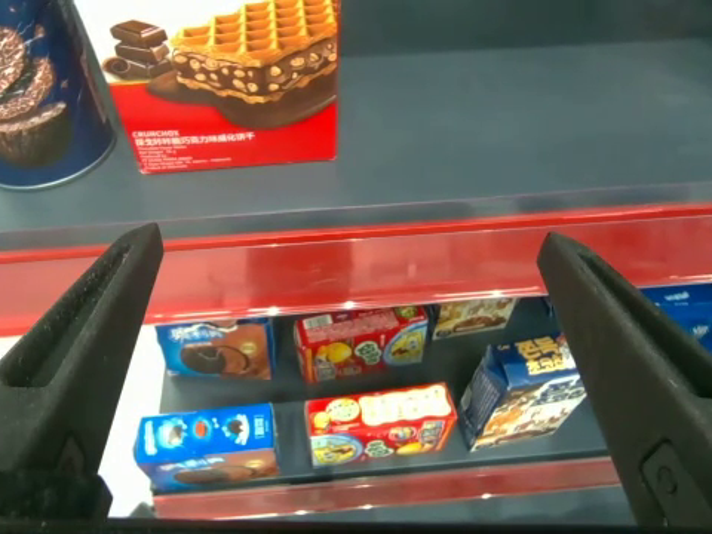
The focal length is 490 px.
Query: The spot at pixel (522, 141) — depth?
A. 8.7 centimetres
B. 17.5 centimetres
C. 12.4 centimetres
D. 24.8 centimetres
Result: D.
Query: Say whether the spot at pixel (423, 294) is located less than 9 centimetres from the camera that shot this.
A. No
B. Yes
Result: A.
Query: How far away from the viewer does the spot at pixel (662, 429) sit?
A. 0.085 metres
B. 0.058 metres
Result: A.
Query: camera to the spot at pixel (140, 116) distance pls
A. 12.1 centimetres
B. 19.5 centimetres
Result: B.
